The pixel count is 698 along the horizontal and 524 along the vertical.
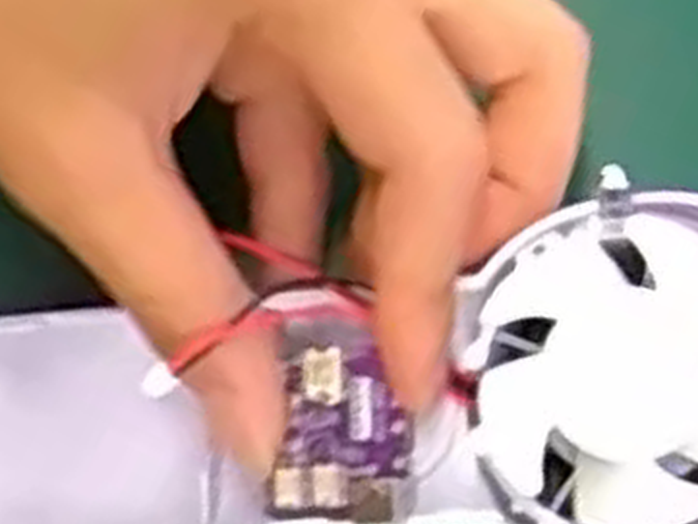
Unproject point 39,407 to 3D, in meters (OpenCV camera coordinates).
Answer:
(-0.056, 0.026, 0.278)

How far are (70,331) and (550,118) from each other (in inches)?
3.69

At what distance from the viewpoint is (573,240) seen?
0.254 metres

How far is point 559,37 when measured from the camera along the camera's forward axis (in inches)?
9.98

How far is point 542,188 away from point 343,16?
0.052 metres

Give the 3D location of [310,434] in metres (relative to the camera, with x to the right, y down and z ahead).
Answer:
(-0.006, 0.030, 0.260)

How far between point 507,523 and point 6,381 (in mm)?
96

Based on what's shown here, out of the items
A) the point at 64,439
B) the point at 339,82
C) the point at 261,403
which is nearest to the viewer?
the point at 339,82

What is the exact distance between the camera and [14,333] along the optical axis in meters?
0.276

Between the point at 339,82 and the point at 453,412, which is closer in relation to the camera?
the point at 339,82

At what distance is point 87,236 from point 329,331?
0.043 metres

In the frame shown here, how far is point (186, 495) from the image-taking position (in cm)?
27.1

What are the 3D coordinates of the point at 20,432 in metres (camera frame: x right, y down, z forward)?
(-0.060, 0.031, 0.281)

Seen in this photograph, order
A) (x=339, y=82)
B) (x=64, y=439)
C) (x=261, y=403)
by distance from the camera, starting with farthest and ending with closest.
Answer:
(x=64, y=439) > (x=261, y=403) > (x=339, y=82)

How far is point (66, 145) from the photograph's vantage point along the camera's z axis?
0.240 metres

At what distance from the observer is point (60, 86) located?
23.5cm

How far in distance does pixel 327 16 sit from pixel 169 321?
0.058 meters

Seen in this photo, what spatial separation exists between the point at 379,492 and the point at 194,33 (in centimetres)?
8.2

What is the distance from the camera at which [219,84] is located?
0.277 metres

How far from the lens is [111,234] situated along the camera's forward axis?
247mm

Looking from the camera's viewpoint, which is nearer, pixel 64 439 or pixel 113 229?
pixel 113 229

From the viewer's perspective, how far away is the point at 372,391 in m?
0.257
